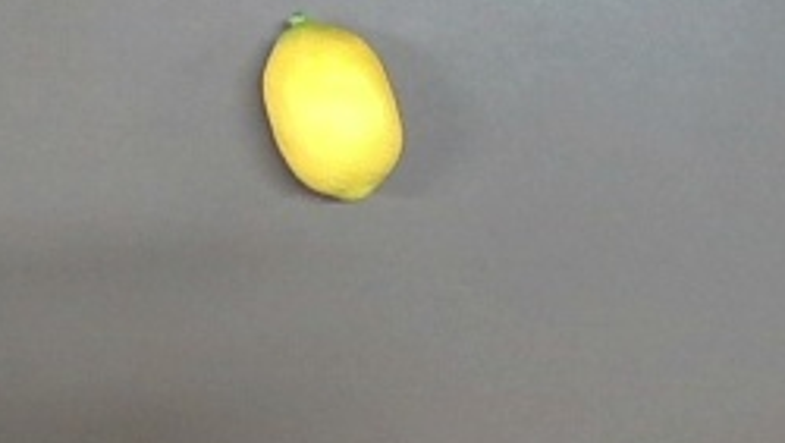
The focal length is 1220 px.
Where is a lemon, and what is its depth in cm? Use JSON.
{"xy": [328, 95], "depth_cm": 55.7}
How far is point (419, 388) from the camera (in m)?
0.637
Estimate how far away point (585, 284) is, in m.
0.623
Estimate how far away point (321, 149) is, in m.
0.567
